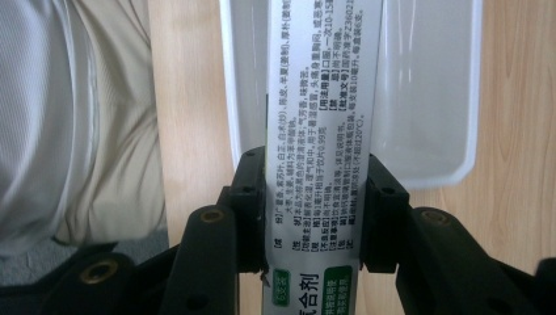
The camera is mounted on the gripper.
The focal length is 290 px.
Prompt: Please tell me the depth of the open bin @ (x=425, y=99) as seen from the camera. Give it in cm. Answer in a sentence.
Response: The camera depth at the open bin @ (x=425, y=99) is 33.1 centimeters.

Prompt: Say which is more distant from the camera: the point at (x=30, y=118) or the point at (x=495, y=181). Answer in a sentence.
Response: Looking at the point at (x=30, y=118) and the point at (x=495, y=181), the one further back is the point at (x=495, y=181).

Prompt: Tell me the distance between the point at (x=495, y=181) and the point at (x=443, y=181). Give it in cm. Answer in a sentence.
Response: The point at (x=443, y=181) lies at a distance from the point at (x=495, y=181) of about 19.6 centimeters.

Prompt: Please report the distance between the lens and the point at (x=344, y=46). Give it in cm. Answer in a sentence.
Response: The depth of the point at (x=344, y=46) is 7.3 centimeters.

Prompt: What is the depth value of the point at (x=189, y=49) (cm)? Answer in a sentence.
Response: From where the picture was taken, the point at (x=189, y=49) is about 31.7 centimeters away.

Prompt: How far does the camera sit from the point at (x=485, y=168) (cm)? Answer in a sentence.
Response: The depth of the point at (x=485, y=168) is 34.3 centimeters.

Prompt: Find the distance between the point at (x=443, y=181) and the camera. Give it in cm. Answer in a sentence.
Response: The distance between the lens and the point at (x=443, y=181) is 21.1 centimeters.

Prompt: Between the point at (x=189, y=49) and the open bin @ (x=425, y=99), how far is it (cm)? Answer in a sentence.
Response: The distance from the open bin @ (x=425, y=99) to the point at (x=189, y=49) is 27.6 centimeters.

